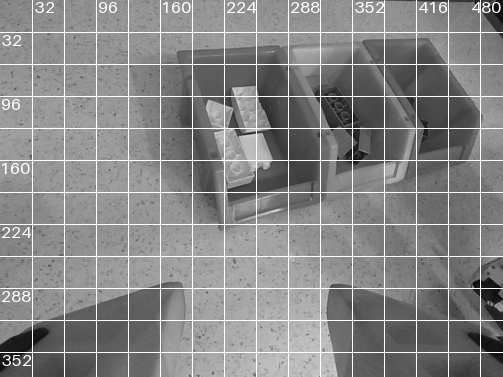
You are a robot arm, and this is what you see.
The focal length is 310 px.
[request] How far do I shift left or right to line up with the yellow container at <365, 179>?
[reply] 126 mm to the right or so.
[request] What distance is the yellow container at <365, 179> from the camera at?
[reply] The camera is 352 mm from the yellow container at <365, 179>.
